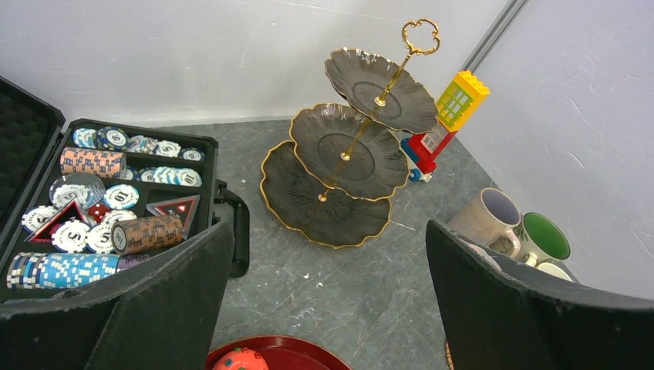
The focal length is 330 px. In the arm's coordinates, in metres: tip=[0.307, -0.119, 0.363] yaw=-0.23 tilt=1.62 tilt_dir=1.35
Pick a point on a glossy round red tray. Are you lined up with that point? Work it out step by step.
Glossy round red tray: at (289, 354)
Spot straight below the gripper: below the picture
Gap right in the picture ≈ 0.059 m
Gap up in the picture ≈ 0.045 m
Picture right, in the arm's axes = (cos(yaw), sin(yaw)) = (cos(-0.23), sin(-0.23)) = (0.974, -0.228)
Picture up, in the arm's axes = (-sin(yaw), cos(yaw)) = (0.228, 0.974)
Move = gap right · picture right + gap up · picture up = 0.059 · (0.974, -0.228) + 0.045 · (0.228, 0.974) = (0.068, 0.030) m
New position = tip + move = (0.307, -0.119) + (0.068, 0.030) = (0.375, -0.089) m
Length of the move = √(0.068² + 0.030²) = 0.074 m
Lined up (within 0.02 m)? 0.074 ≥ 0.02, so no
